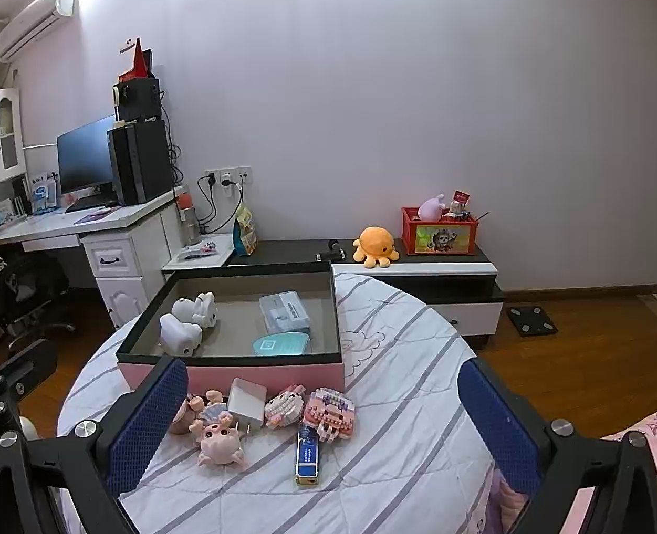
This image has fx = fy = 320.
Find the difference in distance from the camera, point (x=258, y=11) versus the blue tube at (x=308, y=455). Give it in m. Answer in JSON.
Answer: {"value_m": 0.9}
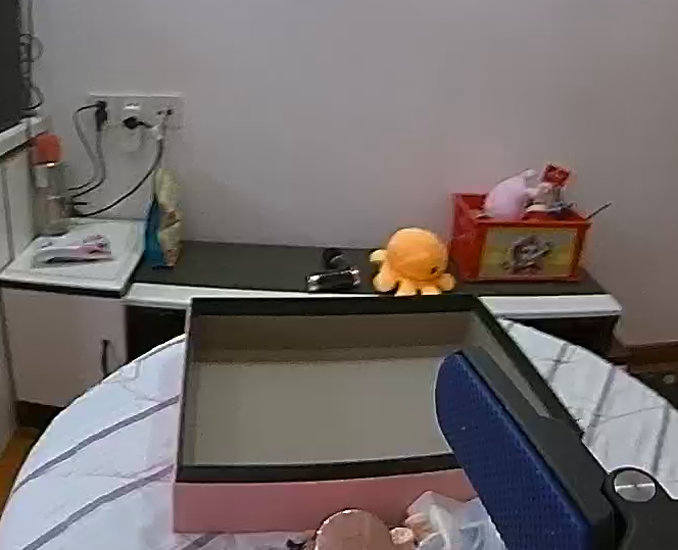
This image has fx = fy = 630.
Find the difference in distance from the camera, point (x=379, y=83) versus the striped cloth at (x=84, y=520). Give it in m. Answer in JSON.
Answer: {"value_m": 1.2}
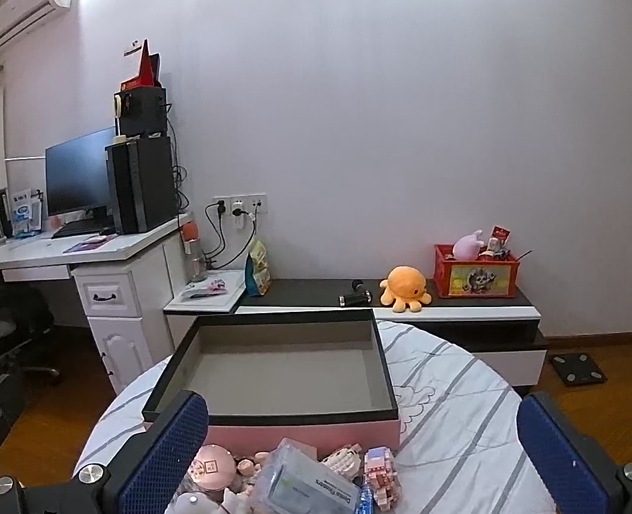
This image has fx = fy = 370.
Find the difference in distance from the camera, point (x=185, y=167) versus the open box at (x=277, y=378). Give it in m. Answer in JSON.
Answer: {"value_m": 1.1}
